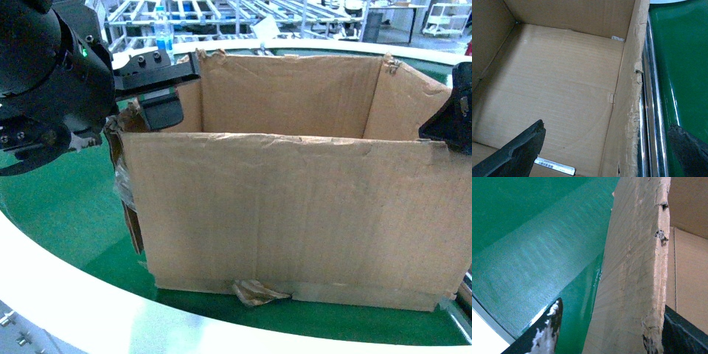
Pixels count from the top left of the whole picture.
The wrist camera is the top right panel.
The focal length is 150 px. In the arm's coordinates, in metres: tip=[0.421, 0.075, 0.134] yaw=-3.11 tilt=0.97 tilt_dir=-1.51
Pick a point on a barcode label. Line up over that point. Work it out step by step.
Barcode label: at (555, 166)
Going straight down, the gripper lands at: (601, 148)
Error right in the image ≈ -0.079 m
Error up in the image ≈ -0.032 m
Image right, in the arm's axes = (cos(yaw), sin(yaw)) = (cos(-3.11), sin(-3.11)) = (-1.000, -0.032)
Image up, in the arm's axes = (-sin(yaw), cos(yaw)) = (0.032, -1.000)
Move = error right × image right + error up × image up = -0.079 × (-1.000, -0.032) + (-0.032) × (0.032, -1.000) = (0.078, 0.035) m
New position = tip + move = (0.421, 0.075) + (0.078, 0.035) = (0.499, 0.110) m
Distance to move = √(0.078² + 0.035²) = 0.085 m
Lined up before the move (within 0.02 m)? 0.085 ≥ 0.02, so no
